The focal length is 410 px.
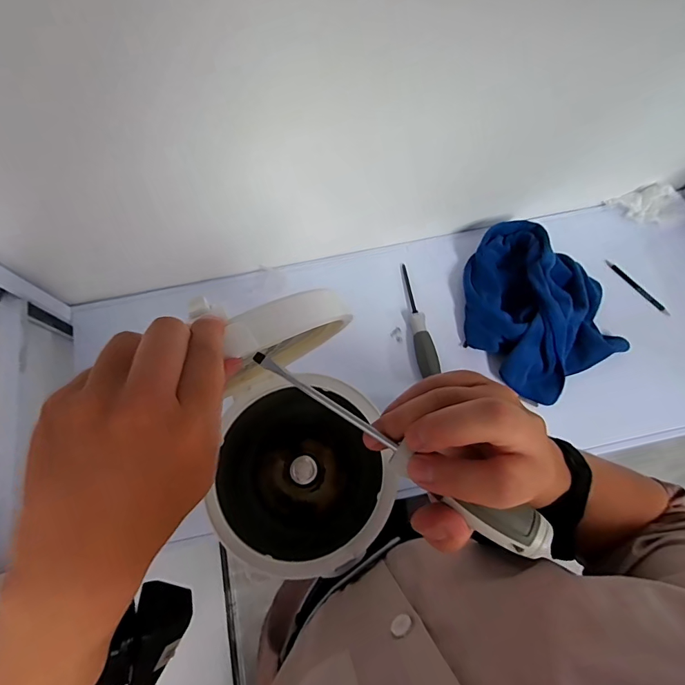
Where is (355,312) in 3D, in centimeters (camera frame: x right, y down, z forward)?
(2.1, -5.1, 68.4)

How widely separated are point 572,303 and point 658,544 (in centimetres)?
38.1

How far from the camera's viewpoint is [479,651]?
0.240 meters

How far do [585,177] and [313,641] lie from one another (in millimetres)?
836

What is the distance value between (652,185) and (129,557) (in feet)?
3.052

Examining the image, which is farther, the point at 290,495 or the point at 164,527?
the point at 290,495

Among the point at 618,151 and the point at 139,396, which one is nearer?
the point at 139,396

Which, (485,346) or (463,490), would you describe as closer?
(463,490)

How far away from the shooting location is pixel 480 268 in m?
0.665

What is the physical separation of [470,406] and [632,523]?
0.270 metres

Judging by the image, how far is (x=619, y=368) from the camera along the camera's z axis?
0.880m

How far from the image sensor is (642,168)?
0.716 meters

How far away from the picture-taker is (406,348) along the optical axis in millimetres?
653

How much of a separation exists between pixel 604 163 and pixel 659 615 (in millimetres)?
745

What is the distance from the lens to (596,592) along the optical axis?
0.839 ft

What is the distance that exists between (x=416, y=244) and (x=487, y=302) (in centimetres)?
16.3

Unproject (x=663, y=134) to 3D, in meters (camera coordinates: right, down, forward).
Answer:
(0.536, -0.348, 0.678)

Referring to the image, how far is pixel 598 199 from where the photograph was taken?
0.758m

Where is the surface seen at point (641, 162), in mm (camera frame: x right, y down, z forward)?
(523, -315, 711)

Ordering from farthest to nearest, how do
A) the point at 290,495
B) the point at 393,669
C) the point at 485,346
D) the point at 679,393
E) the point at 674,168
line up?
the point at 679,393 → the point at 674,168 → the point at 485,346 → the point at 290,495 → the point at 393,669

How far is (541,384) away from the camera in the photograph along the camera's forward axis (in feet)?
2.038

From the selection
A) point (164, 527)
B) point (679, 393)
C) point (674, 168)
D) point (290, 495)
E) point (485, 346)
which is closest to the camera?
point (164, 527)

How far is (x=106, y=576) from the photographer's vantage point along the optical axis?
7.42 inches
